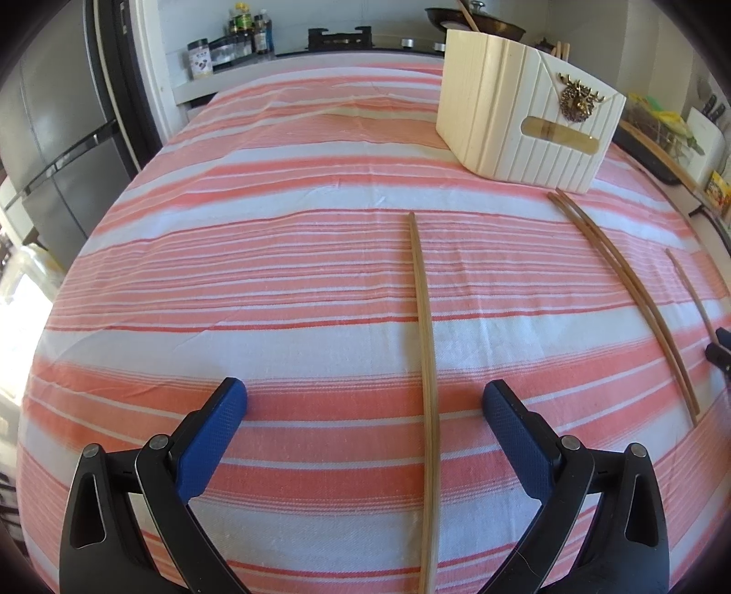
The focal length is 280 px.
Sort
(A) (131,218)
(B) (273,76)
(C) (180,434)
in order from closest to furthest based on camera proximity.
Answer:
(C) (180,434) → (A) (131,218) → (B) (273,76)

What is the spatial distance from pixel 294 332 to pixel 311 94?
41.3 cm

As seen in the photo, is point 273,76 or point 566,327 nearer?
point 566,327

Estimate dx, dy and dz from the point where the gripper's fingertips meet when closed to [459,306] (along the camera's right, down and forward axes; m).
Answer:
(0.048, -0.033, 0.003)

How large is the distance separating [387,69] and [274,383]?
0.60m

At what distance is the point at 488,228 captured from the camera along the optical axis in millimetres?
168

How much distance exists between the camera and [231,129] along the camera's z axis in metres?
0.28

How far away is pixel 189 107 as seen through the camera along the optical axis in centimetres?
47.3

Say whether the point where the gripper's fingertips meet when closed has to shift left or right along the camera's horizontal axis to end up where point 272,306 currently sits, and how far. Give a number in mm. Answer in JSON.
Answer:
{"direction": "left", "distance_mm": 44}

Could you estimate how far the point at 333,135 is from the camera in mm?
244

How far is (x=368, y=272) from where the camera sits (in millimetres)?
146

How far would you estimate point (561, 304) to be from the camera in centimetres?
13.5

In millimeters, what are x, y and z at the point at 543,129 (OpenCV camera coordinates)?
(145, -139, 160)

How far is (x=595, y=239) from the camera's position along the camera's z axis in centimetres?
16.5

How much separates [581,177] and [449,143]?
13.9 cm

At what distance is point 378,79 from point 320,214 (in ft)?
1.45

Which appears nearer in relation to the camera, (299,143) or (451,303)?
(451,303)

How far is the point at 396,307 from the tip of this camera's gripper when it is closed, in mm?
36

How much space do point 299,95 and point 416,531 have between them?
0.51m

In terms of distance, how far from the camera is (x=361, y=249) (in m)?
0.15

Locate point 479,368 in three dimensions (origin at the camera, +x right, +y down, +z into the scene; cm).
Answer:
(5.2, 2.9, 11.5)

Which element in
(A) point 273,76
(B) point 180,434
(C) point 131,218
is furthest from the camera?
(A) point 273,76

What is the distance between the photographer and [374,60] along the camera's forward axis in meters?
0.43

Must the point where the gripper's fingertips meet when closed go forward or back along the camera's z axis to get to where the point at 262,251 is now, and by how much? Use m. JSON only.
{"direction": "forward", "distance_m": 0.024}

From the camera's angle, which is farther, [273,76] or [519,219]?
[273,76]

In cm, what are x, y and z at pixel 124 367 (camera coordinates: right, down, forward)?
(-13.1, 3.5, 11.0)

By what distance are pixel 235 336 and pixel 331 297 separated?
5.0 centimetres
